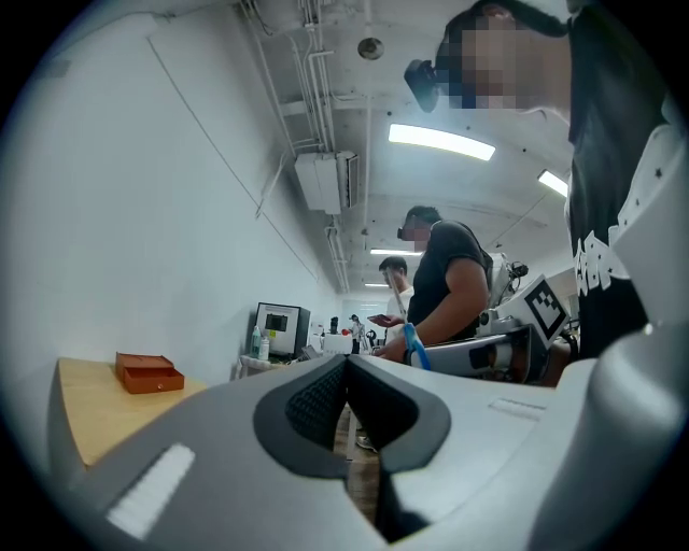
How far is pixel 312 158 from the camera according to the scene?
1.712m

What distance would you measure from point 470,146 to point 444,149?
310 millimetres

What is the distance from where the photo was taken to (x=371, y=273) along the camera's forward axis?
5.353 meters

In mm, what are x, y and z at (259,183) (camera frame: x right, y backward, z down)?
(-857, -1405, -926)

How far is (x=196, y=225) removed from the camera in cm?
80.2

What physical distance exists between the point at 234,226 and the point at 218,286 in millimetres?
507

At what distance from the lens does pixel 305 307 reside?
10.101 feet

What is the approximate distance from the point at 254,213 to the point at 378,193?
85.43 inches

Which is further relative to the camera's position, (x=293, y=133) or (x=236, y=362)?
(x=293, y=133)

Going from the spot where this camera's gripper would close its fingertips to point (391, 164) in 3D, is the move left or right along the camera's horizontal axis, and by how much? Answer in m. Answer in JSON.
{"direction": "right", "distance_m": 0.691}

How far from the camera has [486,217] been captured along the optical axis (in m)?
2.734

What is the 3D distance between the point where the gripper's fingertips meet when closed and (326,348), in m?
1.710

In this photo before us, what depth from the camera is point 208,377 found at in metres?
0.851

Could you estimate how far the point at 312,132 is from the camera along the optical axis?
1553 mm

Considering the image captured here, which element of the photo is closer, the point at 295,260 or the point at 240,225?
the point at 240,225

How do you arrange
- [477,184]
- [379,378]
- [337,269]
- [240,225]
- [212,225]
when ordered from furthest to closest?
1. [337,269]
2. [477,184]
3. [240,225]
4. [212,225]
5. [379,378]

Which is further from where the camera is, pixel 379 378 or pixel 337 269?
pixel 337 269

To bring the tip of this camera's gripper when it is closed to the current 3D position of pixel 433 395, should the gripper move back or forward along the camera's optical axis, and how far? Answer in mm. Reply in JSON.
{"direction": "back", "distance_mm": 60}

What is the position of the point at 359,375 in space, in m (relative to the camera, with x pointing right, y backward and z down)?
(0.009, -0.092, 0.063)

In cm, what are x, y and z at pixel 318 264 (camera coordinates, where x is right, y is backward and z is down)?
(-64.7, -388.1, -25.8)

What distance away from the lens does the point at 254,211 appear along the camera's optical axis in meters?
1.404

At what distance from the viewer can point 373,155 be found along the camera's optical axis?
2019 mm

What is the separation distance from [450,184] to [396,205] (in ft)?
3.436

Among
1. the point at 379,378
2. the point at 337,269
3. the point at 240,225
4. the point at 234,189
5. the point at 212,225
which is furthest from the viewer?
the point at 337,269

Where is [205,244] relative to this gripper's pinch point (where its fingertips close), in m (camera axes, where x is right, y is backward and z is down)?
(-0.955, -0.782, -0.257)

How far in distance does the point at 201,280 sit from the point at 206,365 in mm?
609

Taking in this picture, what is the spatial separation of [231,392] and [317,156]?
2270 millimetres
